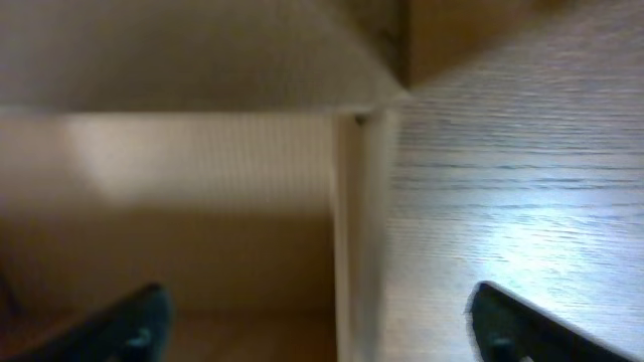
Does the spot at (x=520, y=267) fall at a range of less than 40 cm from the camera?
=> yes
Estimate the camera's range to the spot at (x=156, y=298). Report lengths in centimeters. Digits only.
=> 8.7
Any idea how far the spot at (x=520, y=267) is from the spot at (x=260, y=340)? Report lengths in centimeters. Digits only.
=> 14.8
